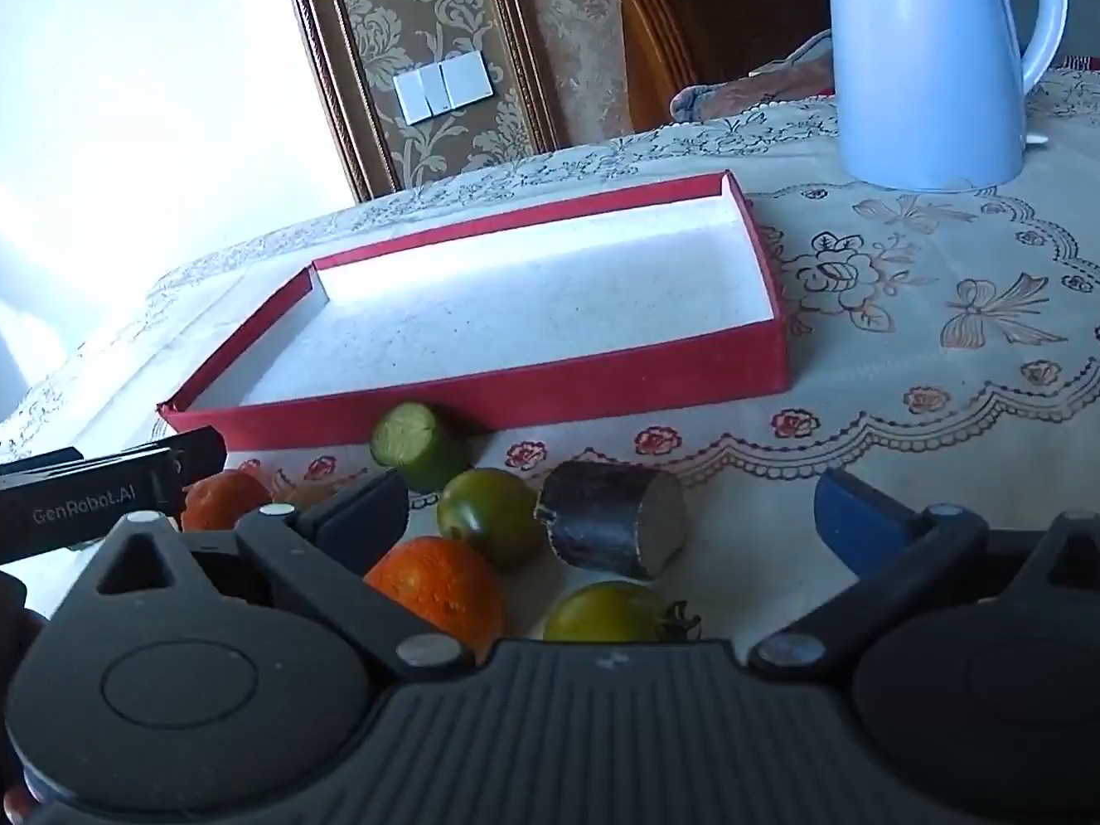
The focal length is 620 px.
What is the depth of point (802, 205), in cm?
39.1
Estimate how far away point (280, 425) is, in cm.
26.1
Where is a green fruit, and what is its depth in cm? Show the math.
Pixel: (484, 509)
Opposite edges: (446, 485), (541, 544)
Apparent size = √((541 - 446)² + (544 - 485)²) = 112 px
Real size ≈ 3.6 cm
Depth = focal length × real size / apparent size = 620 × 3.6 / 112 = 19.9 cm
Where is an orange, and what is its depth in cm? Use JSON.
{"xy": [433, 577], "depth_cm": 15.3}
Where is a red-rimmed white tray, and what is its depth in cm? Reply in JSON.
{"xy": [631, 300], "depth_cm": 32.7}
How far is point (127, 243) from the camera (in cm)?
79.4
